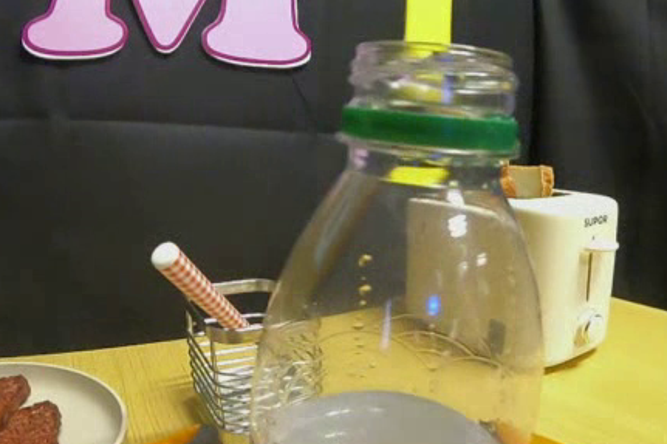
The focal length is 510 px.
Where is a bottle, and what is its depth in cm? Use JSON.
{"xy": [400, 341], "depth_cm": 8.3}
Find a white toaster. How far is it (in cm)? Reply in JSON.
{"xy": [571, 217], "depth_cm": 37.3}
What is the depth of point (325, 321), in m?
0.087
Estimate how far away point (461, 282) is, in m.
0.083
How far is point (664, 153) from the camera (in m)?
0.819
